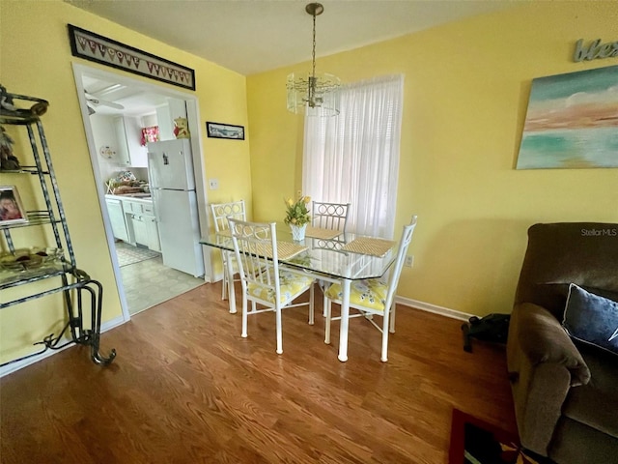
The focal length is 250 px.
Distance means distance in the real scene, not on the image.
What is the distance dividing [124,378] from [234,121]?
2734 millimetres

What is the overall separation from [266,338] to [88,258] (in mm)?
1572

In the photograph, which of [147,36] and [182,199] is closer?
[147,36]

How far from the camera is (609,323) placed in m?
1.23

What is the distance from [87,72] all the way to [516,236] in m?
3.53

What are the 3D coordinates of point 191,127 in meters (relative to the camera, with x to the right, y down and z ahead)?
(-1.26, -1.13, 2.72)

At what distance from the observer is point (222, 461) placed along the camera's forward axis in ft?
3.98

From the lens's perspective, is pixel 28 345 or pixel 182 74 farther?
pixel 182 74

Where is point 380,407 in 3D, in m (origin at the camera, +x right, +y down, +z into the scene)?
(0.42, 1.03, 1.48)

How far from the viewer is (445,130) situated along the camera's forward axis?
212 cm

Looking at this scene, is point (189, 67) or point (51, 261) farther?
point (189, 67)

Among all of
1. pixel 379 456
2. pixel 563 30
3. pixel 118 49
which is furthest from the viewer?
pixel 118 49

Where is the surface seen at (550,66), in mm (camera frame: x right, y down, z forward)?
(1646, -1127, 1720)

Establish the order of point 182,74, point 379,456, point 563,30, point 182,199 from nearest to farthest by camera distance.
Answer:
point 379,456 → point 563,30 → point 182,74 → point 182,199

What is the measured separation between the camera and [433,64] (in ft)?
6.84

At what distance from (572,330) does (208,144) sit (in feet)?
10.7

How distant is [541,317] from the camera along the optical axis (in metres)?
1.34

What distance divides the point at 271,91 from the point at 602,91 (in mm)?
2768

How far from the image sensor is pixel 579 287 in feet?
4.68

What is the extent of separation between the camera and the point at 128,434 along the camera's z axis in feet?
4.40

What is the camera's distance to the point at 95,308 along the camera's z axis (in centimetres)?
183

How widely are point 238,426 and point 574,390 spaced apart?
1.57 metres

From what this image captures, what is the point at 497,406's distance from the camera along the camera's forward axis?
1.47 metres
